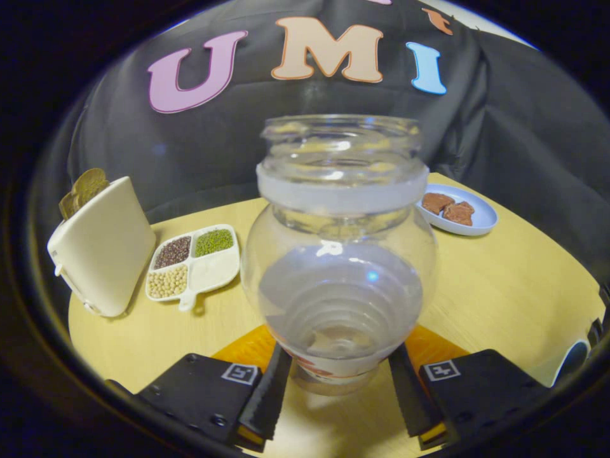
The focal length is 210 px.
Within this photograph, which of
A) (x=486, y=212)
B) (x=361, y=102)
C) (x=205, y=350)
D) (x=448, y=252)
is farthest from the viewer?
(x=361, y=102)

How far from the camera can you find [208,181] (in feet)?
1.754

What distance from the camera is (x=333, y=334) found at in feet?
0.209

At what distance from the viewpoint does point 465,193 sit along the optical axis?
0.379 meters

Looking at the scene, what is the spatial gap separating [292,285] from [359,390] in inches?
5.72

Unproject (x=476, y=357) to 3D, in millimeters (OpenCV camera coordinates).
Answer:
(74, 67, 51)

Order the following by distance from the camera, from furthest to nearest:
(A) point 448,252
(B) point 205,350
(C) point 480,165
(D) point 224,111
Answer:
(C) point 480,165 > (D) point 224,111 > (A) point 448,252 > (B) point 205,350

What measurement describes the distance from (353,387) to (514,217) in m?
0.560

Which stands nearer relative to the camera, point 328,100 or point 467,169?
point 328,100

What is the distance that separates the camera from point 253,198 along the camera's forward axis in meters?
0.593

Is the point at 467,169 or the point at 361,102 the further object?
the point at 467,169

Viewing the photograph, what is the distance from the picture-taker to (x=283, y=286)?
6.7cm

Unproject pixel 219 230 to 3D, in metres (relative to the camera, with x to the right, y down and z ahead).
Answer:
(-0.142, 0.002, 0.325)

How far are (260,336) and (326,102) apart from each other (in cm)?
62.1

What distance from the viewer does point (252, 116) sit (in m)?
0.468

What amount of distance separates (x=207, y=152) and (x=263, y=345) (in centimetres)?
55.7

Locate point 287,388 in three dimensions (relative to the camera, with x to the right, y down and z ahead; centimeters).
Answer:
(-2.4, 15.2, 12.5)

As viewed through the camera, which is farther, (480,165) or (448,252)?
(480,165)

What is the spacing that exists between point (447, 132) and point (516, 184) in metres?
0.421

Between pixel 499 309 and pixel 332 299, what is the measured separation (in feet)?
0.837

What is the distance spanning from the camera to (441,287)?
0.205m

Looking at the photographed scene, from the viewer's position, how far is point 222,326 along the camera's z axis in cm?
19.1

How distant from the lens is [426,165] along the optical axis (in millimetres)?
666
